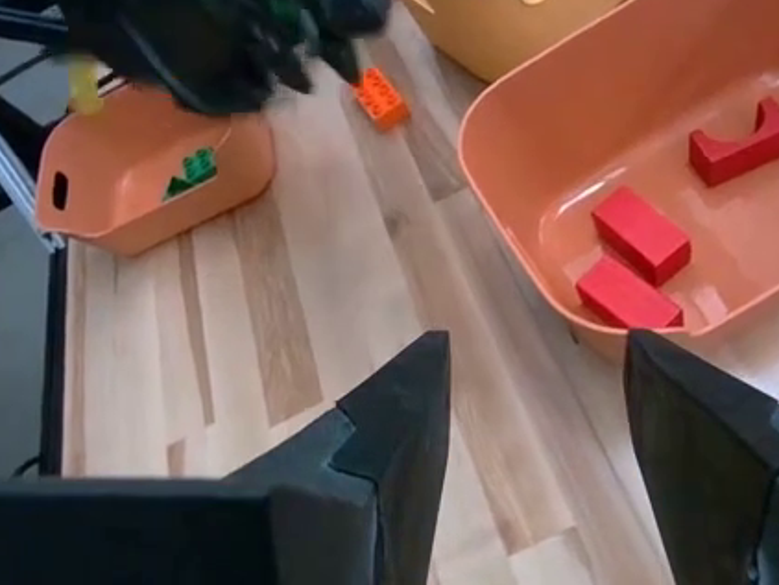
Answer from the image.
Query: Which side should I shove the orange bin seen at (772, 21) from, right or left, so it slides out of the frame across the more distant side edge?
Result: right
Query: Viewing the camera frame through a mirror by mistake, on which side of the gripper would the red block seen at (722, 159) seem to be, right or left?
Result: left
